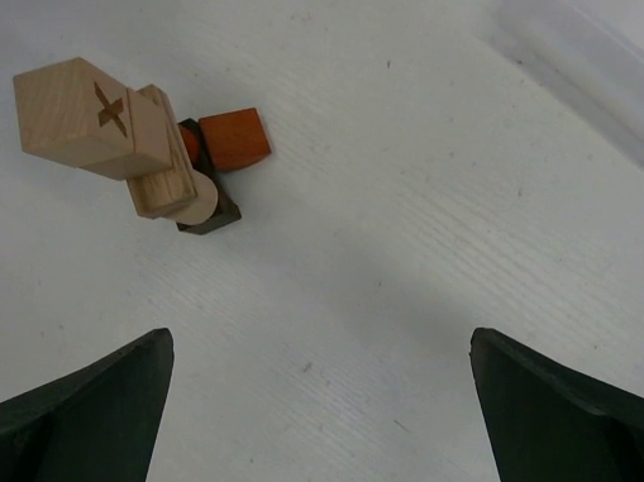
Could you estimate how far point <348, 100> is from the camera? Give it in mm. 300 millimetres
Where along the depth axis is point <52, 321>, counting from the camera? Give it in mm. 330 millimetres
Depth of point <399, 57> from the viewer? Give it in mm. 296 millimetres
From the camera, how far is point <180, 310>? Give it in mm. 312 millimetres
distance camera point <382, 147>
Give it in mm. 293 millimetres
Check whether the distance from the camera to point <567, 282> is below 570 millimetres. (yes/no) yes
From this vantage point, how far off is point <223, 473>? Give it in mm. 297 millimetres
Distance from point <399, 57> to point <567, 282>? Give it in mm. 159 millimetres
